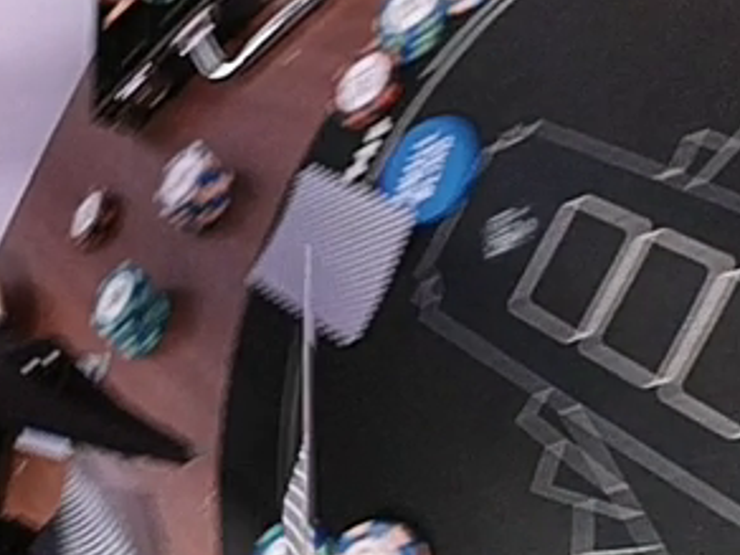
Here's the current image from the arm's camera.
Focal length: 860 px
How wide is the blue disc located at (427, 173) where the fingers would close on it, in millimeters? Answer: About 44 mm
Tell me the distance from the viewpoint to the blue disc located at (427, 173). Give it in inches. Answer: About 14.2 in
